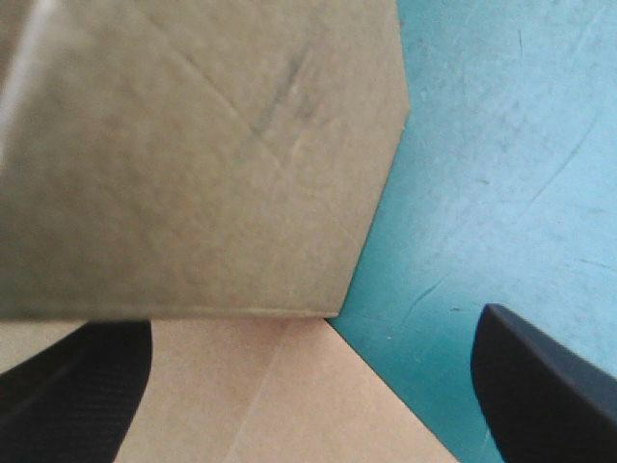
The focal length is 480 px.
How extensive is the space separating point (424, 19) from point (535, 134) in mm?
75

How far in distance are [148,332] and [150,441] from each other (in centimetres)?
13.1

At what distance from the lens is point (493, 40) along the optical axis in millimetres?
218

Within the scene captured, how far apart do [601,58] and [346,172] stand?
131 mm

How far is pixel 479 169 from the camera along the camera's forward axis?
20.9 cm

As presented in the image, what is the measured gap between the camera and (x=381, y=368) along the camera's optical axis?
0.204 m

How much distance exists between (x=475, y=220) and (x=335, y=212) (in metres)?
0.077

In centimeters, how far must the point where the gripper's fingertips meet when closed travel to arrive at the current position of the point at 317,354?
9.3

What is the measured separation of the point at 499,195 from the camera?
20.5 cm

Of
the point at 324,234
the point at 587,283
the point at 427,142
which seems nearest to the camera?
the point at 324,234

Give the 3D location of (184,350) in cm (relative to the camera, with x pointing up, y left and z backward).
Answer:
(-6.7, 5.8, -22.6)

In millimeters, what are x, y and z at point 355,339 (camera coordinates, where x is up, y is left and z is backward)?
(-57, -21, -209)

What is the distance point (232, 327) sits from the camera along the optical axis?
0.727 ft

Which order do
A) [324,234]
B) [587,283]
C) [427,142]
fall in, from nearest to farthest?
1. [324,234]
2. [587,283]
3. [427,142]

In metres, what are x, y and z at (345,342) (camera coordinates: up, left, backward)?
(-0.058, -0.017, -0.207)

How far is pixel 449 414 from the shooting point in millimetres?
194

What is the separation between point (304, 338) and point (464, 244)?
3.19 inches

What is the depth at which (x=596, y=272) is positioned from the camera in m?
0.190

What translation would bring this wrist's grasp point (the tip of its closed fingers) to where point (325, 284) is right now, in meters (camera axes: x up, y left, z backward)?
(0.004, -0.005, -0.054)

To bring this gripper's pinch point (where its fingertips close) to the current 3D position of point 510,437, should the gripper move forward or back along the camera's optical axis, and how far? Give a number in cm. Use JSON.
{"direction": "back", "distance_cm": 2.0}

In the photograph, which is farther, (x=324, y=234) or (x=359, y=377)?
(x=359, y=377)

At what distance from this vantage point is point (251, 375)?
0.215 m

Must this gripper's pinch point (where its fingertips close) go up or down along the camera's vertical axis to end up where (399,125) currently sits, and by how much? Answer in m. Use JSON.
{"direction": "up", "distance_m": 0.068}

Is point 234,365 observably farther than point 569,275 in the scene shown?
Yes

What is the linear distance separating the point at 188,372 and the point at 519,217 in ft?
0.535

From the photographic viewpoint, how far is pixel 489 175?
207 millimetres

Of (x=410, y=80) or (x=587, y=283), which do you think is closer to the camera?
(x=587, y=283)
